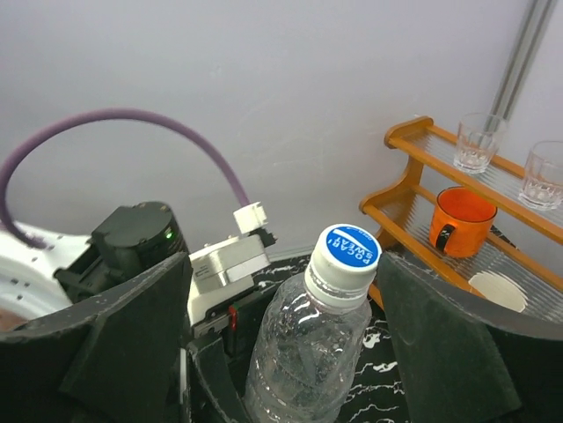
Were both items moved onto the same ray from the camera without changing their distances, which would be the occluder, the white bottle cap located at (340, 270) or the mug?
the white bottle cap

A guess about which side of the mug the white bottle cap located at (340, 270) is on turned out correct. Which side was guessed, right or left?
left

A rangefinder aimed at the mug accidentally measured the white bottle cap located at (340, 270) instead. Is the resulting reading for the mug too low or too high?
too low

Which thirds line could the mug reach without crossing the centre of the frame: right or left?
right

